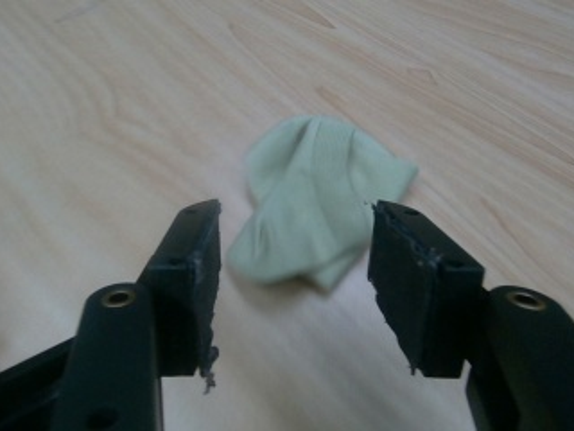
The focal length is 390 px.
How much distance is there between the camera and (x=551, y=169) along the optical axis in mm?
224

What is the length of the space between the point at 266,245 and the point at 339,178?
0.050 metres

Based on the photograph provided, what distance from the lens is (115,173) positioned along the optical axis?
0.704ft

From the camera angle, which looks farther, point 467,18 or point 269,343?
point 467,18

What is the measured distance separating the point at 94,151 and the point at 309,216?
0.134 meters

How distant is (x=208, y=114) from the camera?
0.238 m

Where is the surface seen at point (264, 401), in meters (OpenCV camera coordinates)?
(-0.010, 0.077, 0.161)

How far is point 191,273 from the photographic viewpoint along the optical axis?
0.237 ft

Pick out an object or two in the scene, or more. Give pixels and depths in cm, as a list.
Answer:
- crumpled pale green sock [316,211]: 18.9 cm

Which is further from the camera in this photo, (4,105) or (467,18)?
(467,18)

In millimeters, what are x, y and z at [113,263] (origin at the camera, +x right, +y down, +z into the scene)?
(-86, 24, 188)

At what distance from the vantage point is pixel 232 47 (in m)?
0.270

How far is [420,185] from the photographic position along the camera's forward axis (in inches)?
8.51

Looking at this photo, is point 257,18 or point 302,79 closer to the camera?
point 302,79

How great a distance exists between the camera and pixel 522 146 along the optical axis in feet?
0.760

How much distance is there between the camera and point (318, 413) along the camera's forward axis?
0.522ft

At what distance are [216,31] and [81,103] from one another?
10.8cm

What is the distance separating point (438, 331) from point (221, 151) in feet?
0.563
